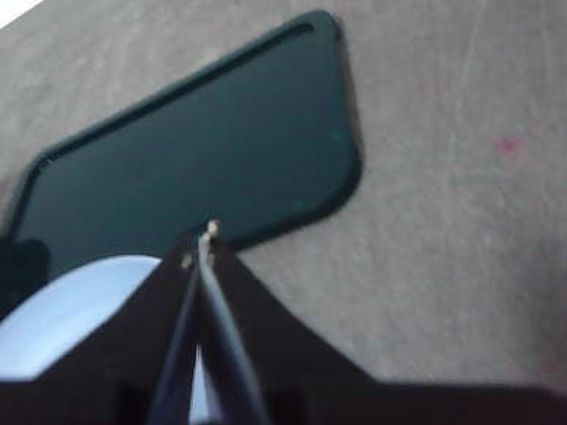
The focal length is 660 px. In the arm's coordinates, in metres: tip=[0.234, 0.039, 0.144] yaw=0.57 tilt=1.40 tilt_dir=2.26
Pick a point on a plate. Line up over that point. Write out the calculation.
Plate: pixel (62, 324)
Where the gripper would land: below the image
Error right in the image ≈ -0.158 m
Error up in the image ≈ 0.143 m
Image right, in the arm's axes = (cos(yaw), sin(yaw)) = (cos(0.57), sin(0.57)) = (0.842, 0.540)
Image up, in the arm's axes = (-sin(yaw), cos(yaw)) = (-0.540, 0.842)
Move = error right × image right + error up × image up = -0.158 × (0.842, 0.540) + 0.143 × (-0.540, 0.842) = (-0.210, 0.035) m
New position = tip + move = (0.234, 0.039) + (-0.210, 0.035) = (0.024, 0.074) m
Length of the move = √((-0.210)² + 0.035²) = 0.213 m
Lined up already (within 0.02 m)? 0.213 ≥ 0.02, so no
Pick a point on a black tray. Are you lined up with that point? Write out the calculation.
Black tray: pixel (202, 142)
Where the gripper would land: below the image
Error right in the image ≈ -0.072 m
Error up in the image ≈ 0.238 m
Image right, in the arm's axes = (cos(yaw), sin(yaw)) = (cos(0.57), sin(0.57)) = (0.842, 0.540)
Image up, in the arm's axes = (-sin(yaw), cos(yaw)) = (-0.540, 0.842)
Move = error right × image right + error up × image up = -0.072 × (0.842, 0.540) + 0.238 × (-0.540, 0.842) = (-0.189, 0.162) m
New position = tip + move = (0.234, 0.039) + (-0.189, 0.162) = (0.045, 0.201) m
Length of the move = √((-0.189)² + 0.162²) = 0.249 m
Lined up (within 0.02 m)? 0.249 ≥ 0.02, so no
